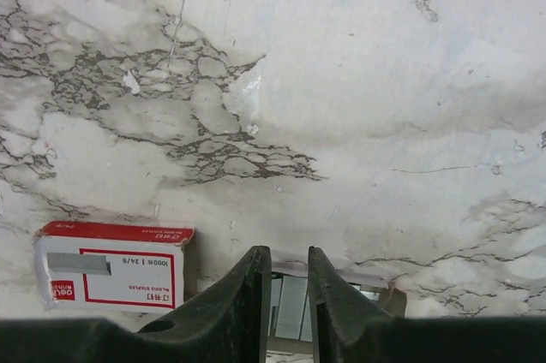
- the box at (108, 265) width, estimated (centimeters): 4
- physical length of the box at (108, 265) (centimeters): 7
- lens-to-box at (108, 265) distance (centimeters): 17
